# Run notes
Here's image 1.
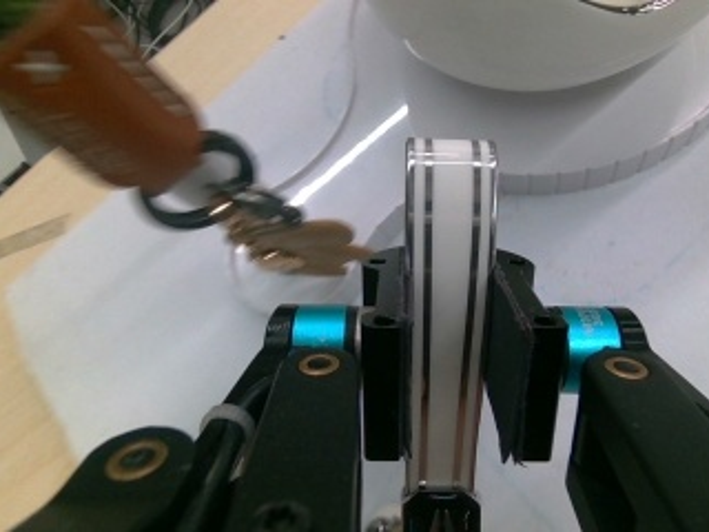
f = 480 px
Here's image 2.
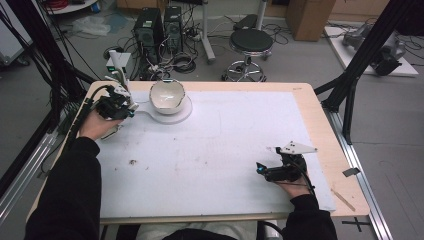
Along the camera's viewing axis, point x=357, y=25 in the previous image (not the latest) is 219 millimetres out.
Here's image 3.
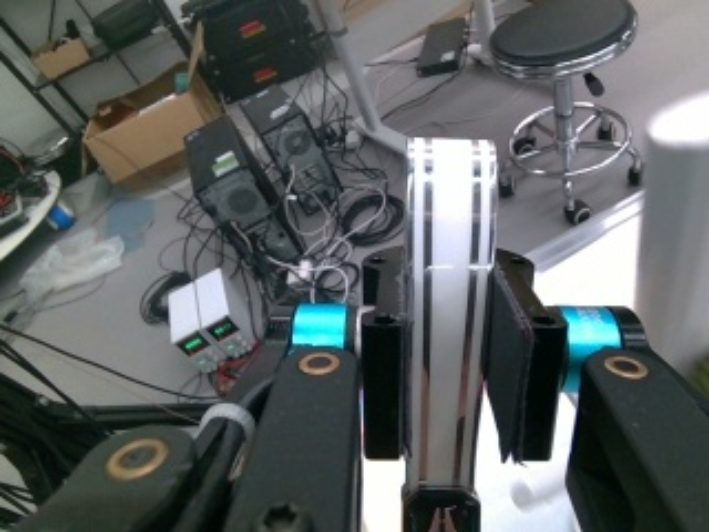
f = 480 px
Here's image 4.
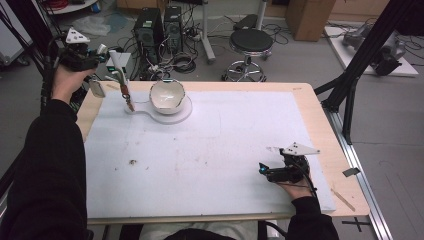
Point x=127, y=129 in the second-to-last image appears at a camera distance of 2149 millimetres.
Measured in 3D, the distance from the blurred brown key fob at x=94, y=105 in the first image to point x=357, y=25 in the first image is 166 millimetres.
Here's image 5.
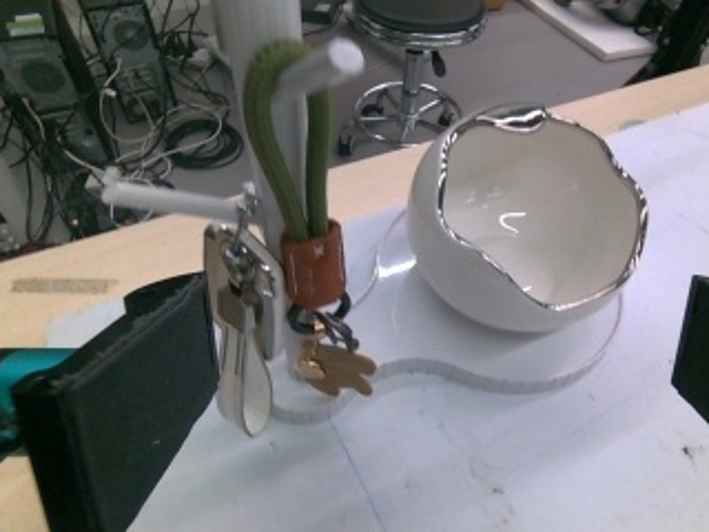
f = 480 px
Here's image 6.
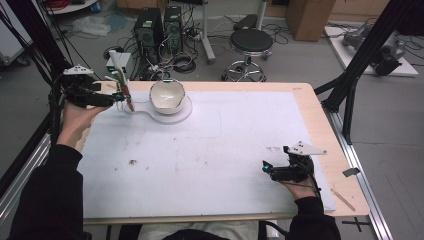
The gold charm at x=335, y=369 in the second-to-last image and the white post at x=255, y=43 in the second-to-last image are 153 millimetres apart.
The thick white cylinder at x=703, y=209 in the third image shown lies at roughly 76 millimetres from the camera.
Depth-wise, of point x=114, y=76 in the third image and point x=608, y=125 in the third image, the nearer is point x=608, y=125 in the third image.
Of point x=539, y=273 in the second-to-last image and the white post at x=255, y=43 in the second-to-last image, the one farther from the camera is point x=539, y=273 in the second-to-last image.
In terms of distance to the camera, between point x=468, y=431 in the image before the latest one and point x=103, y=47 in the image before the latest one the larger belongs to point x=103, y=47 in the image before the latest one.
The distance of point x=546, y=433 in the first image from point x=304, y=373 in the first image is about 40 millimetres.
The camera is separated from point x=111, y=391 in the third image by 1489 millimetres.
